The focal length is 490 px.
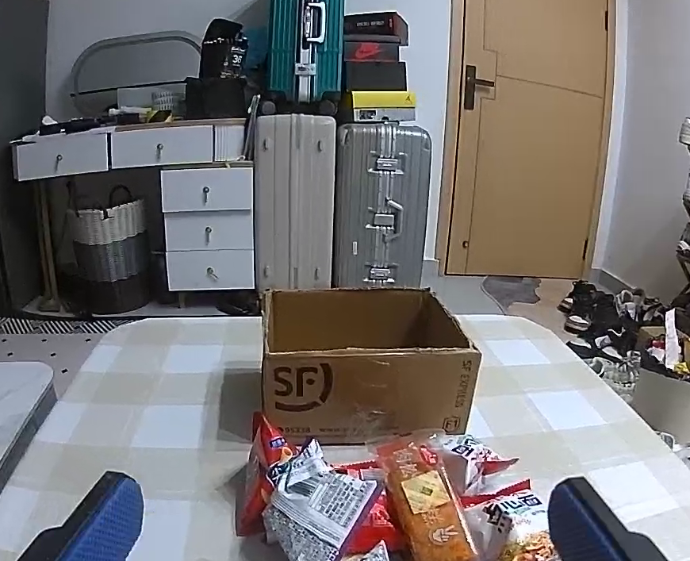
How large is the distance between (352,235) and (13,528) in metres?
2.15

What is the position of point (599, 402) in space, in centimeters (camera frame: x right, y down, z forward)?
(35.9, 16.2, 60.2)

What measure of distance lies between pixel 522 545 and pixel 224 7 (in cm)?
261.2

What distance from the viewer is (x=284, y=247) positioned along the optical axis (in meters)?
2.37

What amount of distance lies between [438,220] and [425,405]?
265.3 centimetres

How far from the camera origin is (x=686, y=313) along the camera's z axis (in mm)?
2066

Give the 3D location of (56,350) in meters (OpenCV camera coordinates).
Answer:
(-1.266, 0.272, 1.859)

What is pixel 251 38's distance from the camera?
2.26 meters

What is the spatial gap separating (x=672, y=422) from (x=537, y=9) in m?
2.65

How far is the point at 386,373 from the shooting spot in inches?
19.36

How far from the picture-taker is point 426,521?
1.168 ft

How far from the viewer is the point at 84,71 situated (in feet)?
7.07

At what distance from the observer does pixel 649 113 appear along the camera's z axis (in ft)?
9.03

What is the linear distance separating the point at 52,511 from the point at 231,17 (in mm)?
2474

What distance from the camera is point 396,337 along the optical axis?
654 mm

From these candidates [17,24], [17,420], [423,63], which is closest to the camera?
[17,420]

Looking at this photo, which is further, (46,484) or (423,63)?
(423,63)

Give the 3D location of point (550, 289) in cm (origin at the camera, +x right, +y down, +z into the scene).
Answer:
(137.2, 3.3, 307.6)

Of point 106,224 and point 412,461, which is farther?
point 106,224

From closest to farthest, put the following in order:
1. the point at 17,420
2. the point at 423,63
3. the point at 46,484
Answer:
1. the point at 46,484
2. the point at 17,420
3. the point at 423,63

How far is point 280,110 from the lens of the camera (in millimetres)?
2285

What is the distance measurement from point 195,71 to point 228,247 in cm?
93.6
